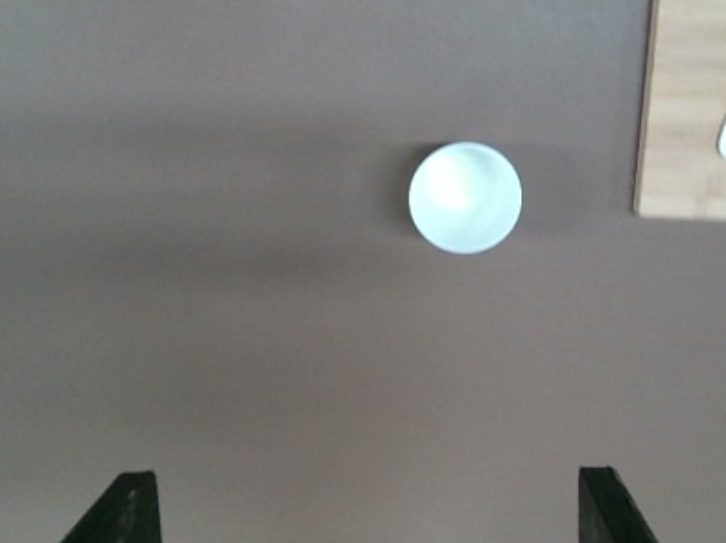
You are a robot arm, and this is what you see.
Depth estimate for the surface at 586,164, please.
54.6cm

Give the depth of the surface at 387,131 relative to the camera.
55.2cm

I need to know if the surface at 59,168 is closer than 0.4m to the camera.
No

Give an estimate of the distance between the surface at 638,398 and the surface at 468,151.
26.1cm

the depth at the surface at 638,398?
59.9cm

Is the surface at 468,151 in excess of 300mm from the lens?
Yes

